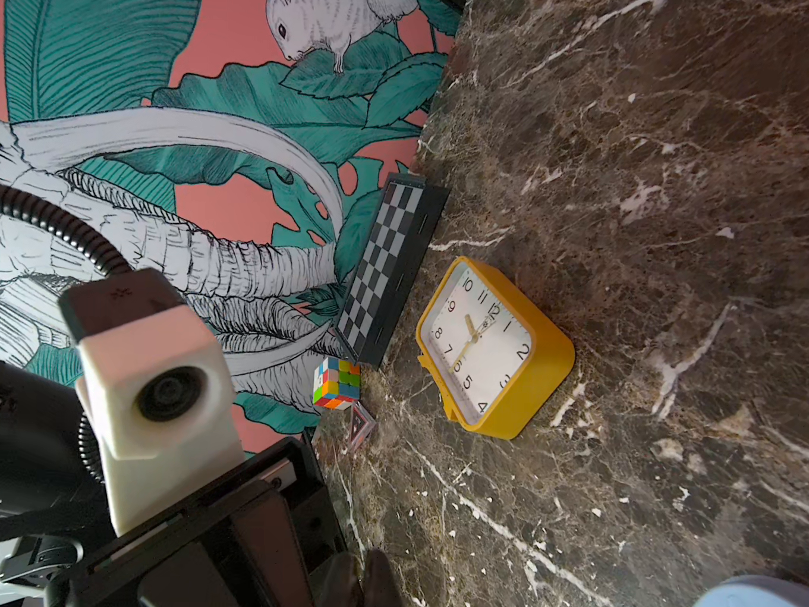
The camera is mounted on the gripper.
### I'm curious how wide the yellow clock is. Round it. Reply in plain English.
To fit around the yellow clock, the fingers should spread 11 cm.

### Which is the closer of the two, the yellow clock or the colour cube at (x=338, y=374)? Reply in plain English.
Checking the yellow clock against the colour cube at (x=338, y=374), the one with less depth is the yellow clock.

